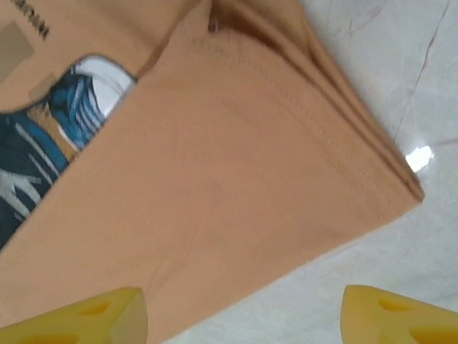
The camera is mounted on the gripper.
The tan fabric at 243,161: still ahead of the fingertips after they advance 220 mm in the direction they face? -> Nope
